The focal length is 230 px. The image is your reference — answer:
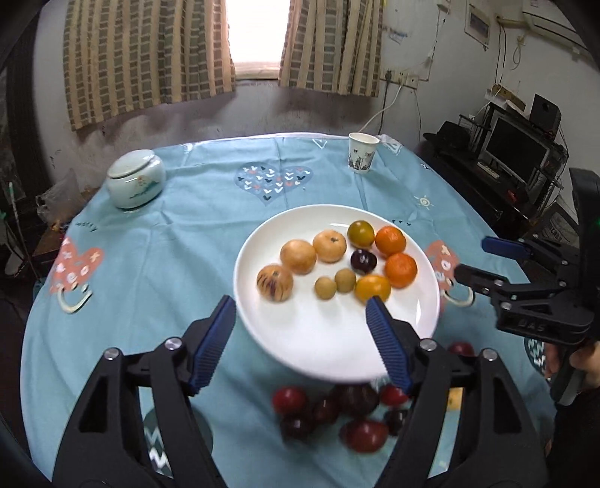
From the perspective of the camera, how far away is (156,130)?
0.869 m

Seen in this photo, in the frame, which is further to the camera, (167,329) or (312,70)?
(312,70)

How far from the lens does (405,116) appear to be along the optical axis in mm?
1081

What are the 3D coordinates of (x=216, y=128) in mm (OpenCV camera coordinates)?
(-401, -524, 965)

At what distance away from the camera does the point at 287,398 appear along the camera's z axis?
168 millimetres

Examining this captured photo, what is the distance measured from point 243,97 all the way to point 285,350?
3.434ft

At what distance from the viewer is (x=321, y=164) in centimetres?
51.7

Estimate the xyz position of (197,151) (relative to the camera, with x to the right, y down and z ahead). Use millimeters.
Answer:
(-273, -230, 539)

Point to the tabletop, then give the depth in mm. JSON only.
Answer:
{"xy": [150, 263], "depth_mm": 287}

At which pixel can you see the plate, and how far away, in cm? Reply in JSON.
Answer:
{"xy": [323, 338], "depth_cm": 23.3}

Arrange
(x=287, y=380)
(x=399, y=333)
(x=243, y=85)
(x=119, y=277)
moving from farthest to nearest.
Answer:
(x=243, y=85) → (x=119, y=277) → (x=287, y=380) → (x=399, y=333)

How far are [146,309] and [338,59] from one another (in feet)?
3.267

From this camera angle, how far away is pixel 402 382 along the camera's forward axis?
6.5 cm

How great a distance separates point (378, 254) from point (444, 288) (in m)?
0.120

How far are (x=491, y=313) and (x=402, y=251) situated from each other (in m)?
0.193

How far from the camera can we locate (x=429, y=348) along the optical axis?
70mm

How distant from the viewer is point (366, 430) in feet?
0.468

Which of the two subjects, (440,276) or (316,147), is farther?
(316,147)

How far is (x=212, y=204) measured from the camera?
1.286 ft
